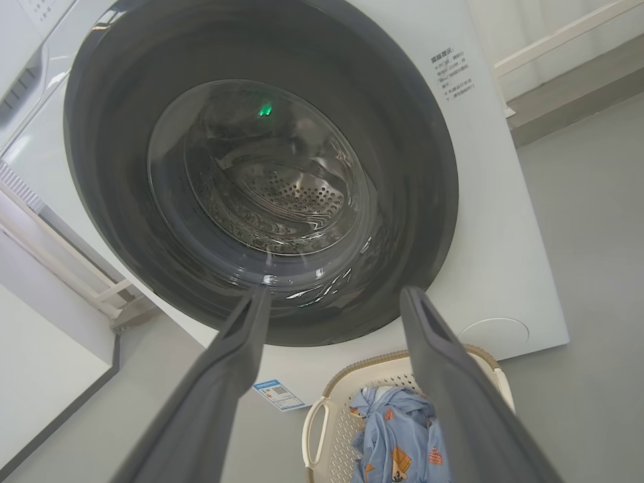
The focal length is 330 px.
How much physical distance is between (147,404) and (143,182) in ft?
3.034

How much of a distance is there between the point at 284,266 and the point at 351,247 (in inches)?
4.81

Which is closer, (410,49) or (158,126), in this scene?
(410,49)

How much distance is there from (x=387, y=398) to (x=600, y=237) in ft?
1.768

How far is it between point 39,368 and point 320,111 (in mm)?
1607

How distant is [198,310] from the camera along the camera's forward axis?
1.675ft

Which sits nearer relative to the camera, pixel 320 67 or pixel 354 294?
pixel 320 67

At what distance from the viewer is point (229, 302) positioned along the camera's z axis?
1.651 ft

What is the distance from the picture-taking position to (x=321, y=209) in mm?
472

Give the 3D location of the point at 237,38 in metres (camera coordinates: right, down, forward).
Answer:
(-0.077, -0.184, 0.296)

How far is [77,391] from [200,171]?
4.765 ft

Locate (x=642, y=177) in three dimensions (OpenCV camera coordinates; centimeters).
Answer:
(71.4, -14.3, 70.3)

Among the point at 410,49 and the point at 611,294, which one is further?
the point at 611,294

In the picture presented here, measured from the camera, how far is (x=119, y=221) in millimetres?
445

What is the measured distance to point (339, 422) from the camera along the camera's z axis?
1.725 ft

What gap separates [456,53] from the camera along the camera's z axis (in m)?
0.309

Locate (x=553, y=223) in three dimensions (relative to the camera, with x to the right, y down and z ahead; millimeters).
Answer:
(531, -40, 747)

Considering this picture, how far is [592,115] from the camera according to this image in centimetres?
100.5

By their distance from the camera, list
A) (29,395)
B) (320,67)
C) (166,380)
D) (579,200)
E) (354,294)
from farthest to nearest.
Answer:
(29,395)
(166,380)
(579,200)
(354,294)
(320,67)

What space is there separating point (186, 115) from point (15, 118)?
23.0 centimetres

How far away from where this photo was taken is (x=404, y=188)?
0.352m

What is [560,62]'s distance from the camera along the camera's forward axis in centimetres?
105.1

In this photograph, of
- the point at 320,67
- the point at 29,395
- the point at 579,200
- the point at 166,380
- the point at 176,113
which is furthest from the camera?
the point at 29,395
